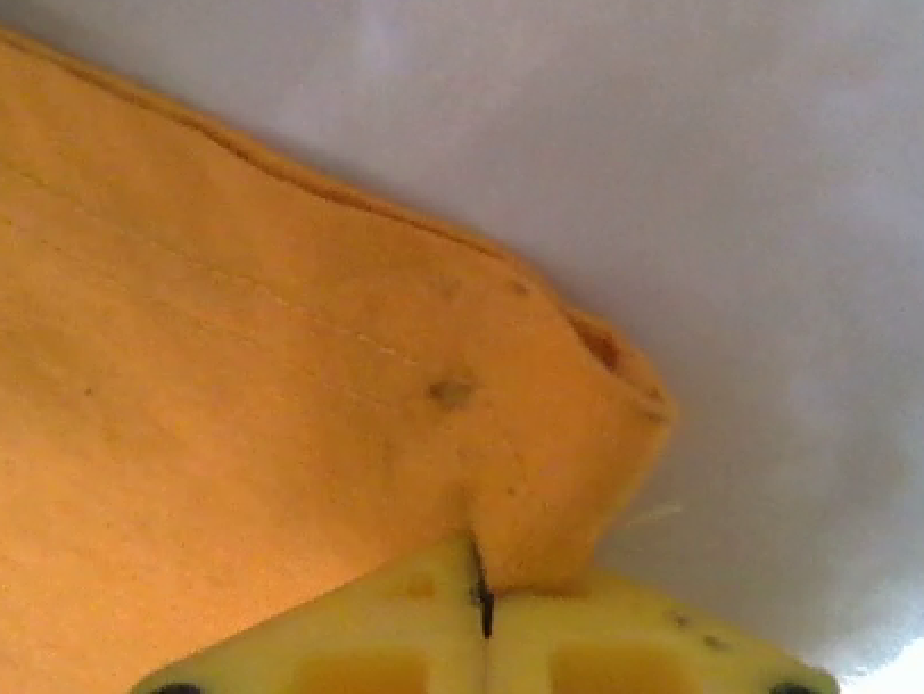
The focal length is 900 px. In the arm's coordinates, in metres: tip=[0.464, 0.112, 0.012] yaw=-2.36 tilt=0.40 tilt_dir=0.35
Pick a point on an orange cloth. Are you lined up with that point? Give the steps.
Orange cloth: pixel (112, 381)
Going straight down, the gripper lands at: (500, 570)
Offset right in the picture ≈ -0.050 m
Offset up in the picture ≈ 0.015 m
Picture right, in the arm's axes = (cos(yaw), sin(yaw)) = (cos(-2.36), sin(-2.36)) = (-0.710, -0.704)
Picture up, in the arm's axes = (-sin(yaw), cos(yaw)) = (0.704, -0.710)
Move = offset right * picture right + offset up * picture up = -0.050 * (-0.710, -0.704) + 0.015 * (0.704, -0.710) = (0.046, 0.025) m
Goal = tip + move = (0.464, 0.112) + (0.046, 0.025) = (0.510, 0.137) m
Length of the move = sqrt(0.046^2 + 0.025^2) = 0.052 m
Lined up (within 0.02 m)? 0.052 >= 0.02, so no
